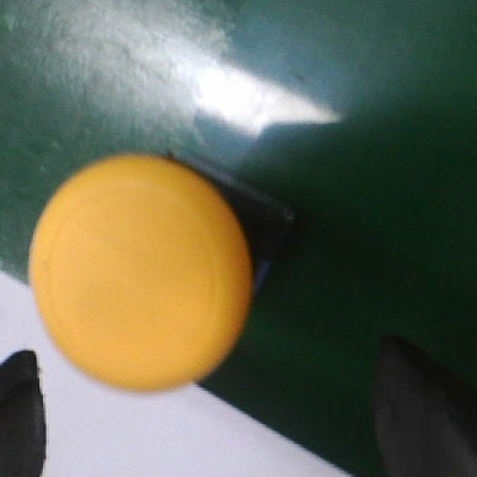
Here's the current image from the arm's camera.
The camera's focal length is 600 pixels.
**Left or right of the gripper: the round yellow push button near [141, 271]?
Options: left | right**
left

